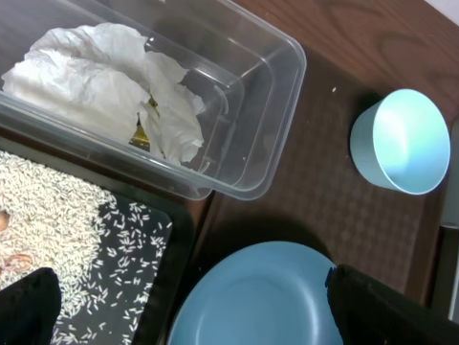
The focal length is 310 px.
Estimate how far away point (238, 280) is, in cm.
30.7
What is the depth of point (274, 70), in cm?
26.6
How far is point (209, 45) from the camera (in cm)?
31.8
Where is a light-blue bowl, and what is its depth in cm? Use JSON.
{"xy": [401, 142], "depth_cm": 39.0}
